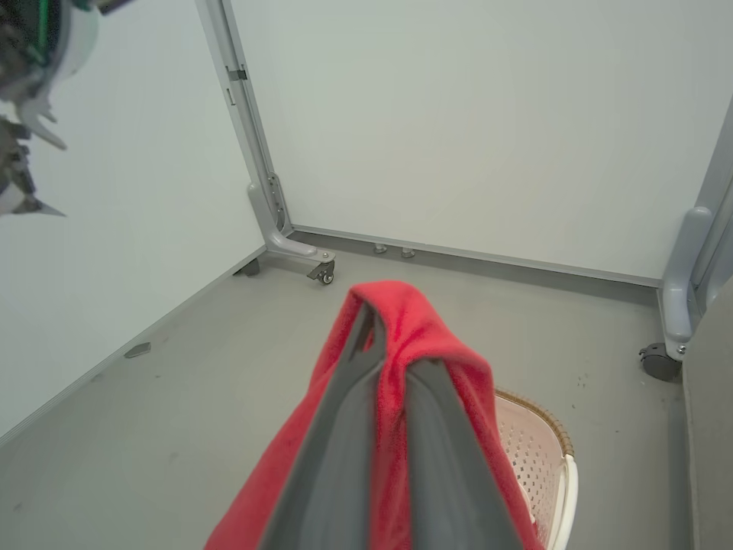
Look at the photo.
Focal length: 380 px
Estimate how far from the lens the spot at (659,114) is. I need it in cm. 57.9
How do the spot at (727,110) and the spot at (500,150) compare, which is closer to the camera? spot at (727,110)
Tell me: the spot at (542,137) or the spot at (602,74), which is nearer the camera? spot at (602,74)
If I'm looking through this camera, how far away is the spot at (0,318) (cm)? 58.5
what depth is the spot at (403,47) at
I need it in cm. 71.4
